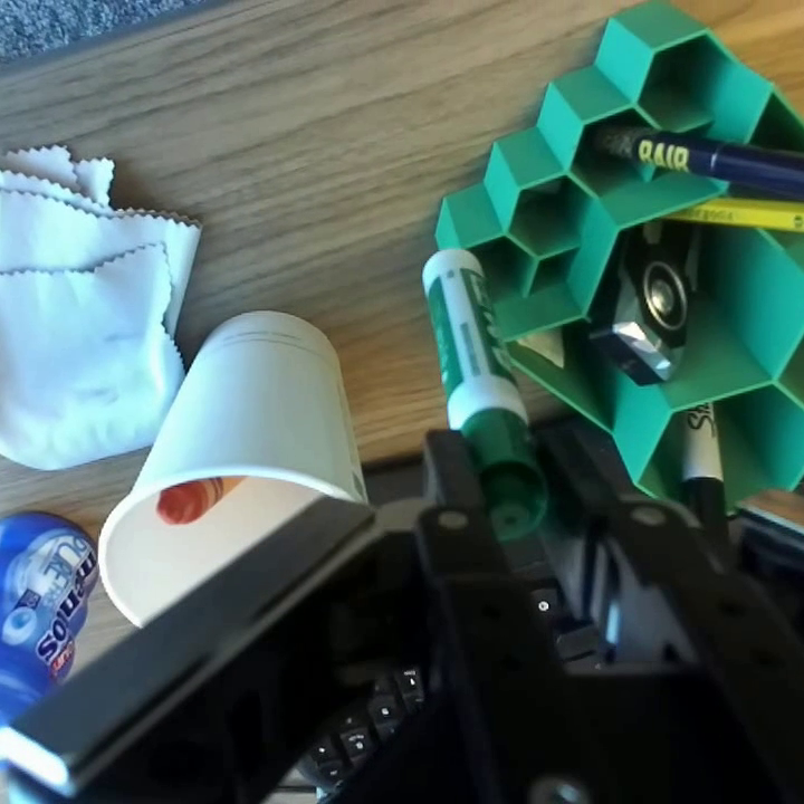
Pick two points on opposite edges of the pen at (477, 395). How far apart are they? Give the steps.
Actual size ≈ 1.6 cm
Edge pixels: (447, 405), (516, 383)
Size in pixels = √((516 - 447)² + (405 - 383)²) = 72 px
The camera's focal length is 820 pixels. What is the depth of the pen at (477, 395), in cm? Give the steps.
Depth = focal length × actual size / size in pixels = 820 × 1.6 / 72 = 18.2 cm
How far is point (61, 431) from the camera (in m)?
0.333
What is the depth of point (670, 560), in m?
0.115
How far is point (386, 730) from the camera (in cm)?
40.6
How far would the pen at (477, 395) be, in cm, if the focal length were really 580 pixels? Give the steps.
Depth = focal length × actual size / size in pixels = 580 × 1.6 / 72 = 12.9 cm
